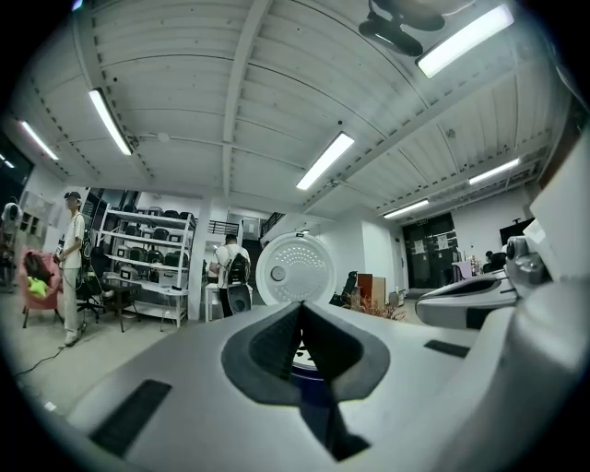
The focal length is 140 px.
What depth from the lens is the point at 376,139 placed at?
1.637 metres

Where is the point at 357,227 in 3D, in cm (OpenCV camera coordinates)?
(156.3, -18.9, 356.8)

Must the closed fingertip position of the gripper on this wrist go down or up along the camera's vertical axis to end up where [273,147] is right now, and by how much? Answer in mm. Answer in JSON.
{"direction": "up", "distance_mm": 1392}

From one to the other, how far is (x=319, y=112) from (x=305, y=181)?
975 mm

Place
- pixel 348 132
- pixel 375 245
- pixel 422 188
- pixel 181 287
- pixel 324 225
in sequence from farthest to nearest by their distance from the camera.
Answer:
pixel 324 225 → pixel 375 245 → pixel 422 188 → pixel 181 287 → pixel 348 132

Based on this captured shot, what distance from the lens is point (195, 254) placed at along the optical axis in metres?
2.441

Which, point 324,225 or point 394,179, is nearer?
point 394,179

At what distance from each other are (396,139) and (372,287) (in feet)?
9.616

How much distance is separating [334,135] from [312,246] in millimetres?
1924

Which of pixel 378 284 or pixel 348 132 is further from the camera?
pixel 378 284

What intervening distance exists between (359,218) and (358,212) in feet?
0.612

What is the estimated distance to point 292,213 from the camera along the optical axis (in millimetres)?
3701

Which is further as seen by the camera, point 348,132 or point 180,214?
point 180,214

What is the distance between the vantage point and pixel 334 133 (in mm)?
1637

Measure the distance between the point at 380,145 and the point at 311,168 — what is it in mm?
1115

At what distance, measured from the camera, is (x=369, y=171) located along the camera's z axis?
2323 mm

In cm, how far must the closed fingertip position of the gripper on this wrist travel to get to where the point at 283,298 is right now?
30.7

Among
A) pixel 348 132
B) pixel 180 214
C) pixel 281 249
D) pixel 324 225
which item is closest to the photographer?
pixel 281 249

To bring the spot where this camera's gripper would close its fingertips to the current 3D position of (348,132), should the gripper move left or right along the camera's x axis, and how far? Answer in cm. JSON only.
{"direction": "right", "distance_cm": 66.3}

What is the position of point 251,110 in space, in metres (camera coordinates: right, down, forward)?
(-0.577, -1.505, 1.300)

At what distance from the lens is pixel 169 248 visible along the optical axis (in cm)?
204.2

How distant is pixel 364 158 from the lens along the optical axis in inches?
77.06

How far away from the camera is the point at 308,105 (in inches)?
49.98

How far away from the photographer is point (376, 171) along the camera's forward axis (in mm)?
2321

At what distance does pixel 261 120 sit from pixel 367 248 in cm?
343.8

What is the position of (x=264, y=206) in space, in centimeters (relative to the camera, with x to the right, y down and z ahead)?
(-86.7, -68.3, 337.2)

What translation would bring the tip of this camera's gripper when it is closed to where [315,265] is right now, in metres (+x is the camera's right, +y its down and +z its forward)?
(0.048, 0.049, 0.344)
